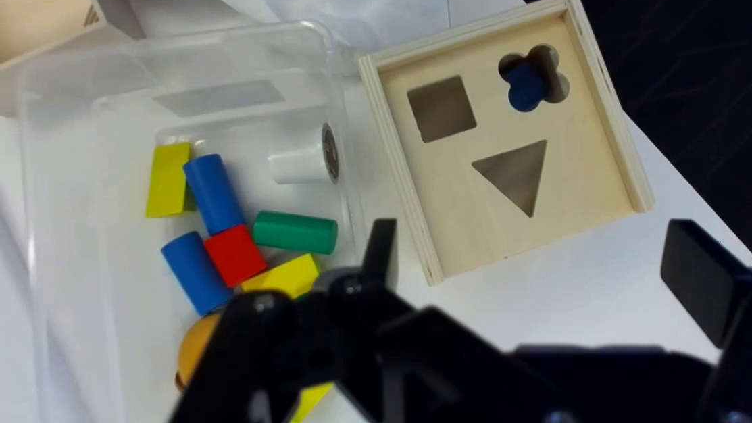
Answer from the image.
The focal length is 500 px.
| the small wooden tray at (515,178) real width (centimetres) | 14.1 |
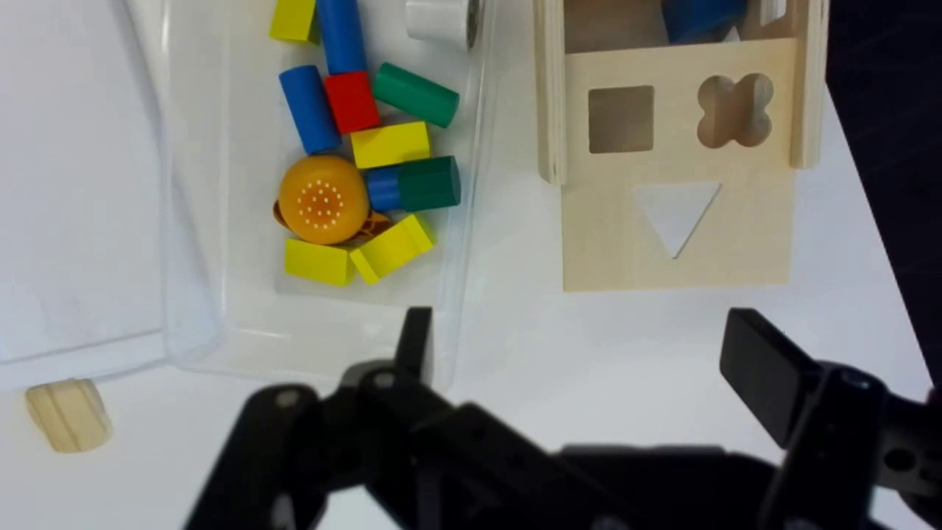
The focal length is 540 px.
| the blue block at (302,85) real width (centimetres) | 2.8 |
